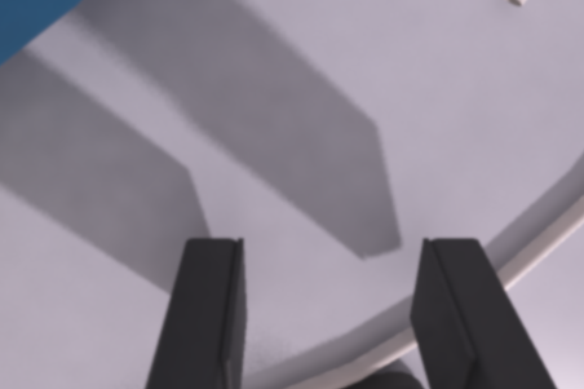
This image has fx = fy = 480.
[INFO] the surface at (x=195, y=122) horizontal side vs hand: Left.
